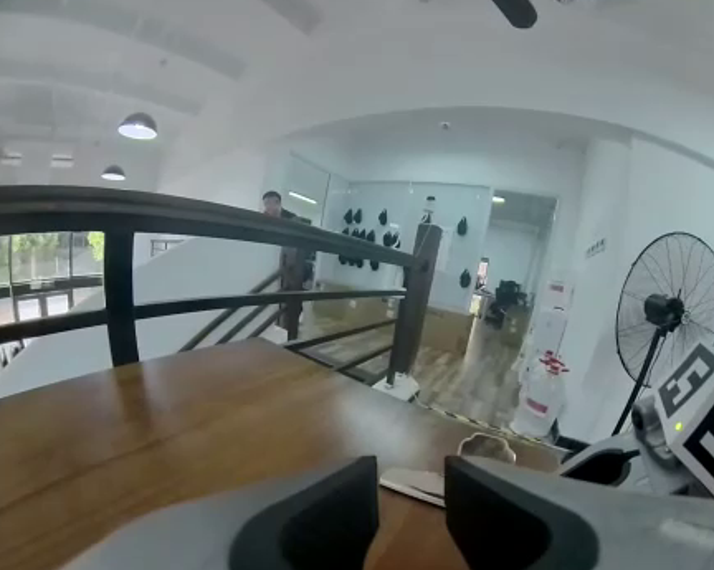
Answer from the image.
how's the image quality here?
a bit soft and hazy, with wide-angle distortion

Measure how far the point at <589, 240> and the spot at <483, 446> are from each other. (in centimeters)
248.7

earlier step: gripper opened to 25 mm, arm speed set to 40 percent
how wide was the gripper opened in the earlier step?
it was opened to 25 mm.

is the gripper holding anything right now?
no, the black jaws are open and don't seem to be gripping anything.

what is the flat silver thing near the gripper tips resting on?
it's resting on the brown wooden surface.

